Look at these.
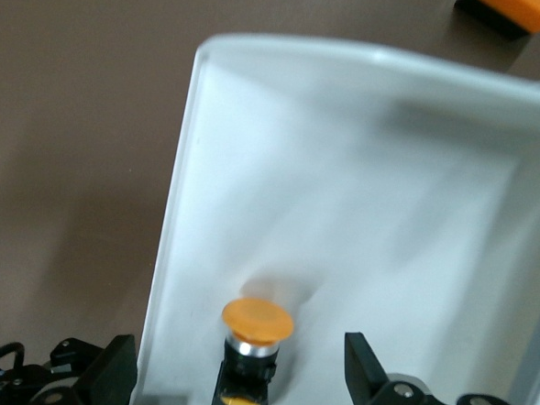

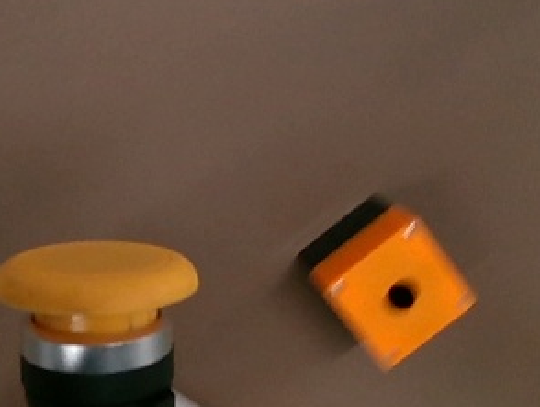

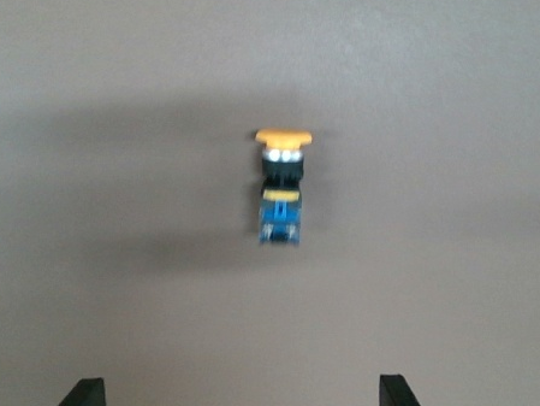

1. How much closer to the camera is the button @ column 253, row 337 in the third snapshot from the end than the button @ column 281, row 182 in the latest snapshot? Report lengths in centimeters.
9.7
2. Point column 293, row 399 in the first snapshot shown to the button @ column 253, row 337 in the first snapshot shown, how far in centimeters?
7.3
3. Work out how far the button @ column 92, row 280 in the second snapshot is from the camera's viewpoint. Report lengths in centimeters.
13.1
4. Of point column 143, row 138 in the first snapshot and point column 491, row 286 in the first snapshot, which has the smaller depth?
point column 491, row 286 in the first snapshot
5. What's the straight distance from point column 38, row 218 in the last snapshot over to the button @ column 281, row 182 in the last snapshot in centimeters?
18.7
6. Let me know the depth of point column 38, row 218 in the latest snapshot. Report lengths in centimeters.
35.1
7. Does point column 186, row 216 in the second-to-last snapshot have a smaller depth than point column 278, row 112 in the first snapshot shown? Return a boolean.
false
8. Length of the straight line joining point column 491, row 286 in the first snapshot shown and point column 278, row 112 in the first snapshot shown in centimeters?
17.4
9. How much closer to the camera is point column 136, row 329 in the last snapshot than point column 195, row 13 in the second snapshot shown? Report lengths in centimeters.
7.6
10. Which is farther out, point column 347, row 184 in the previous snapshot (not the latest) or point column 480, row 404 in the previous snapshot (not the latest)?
point column 480, row 404 in the previous snapshot (not the latest)
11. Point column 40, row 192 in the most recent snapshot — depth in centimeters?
34.6
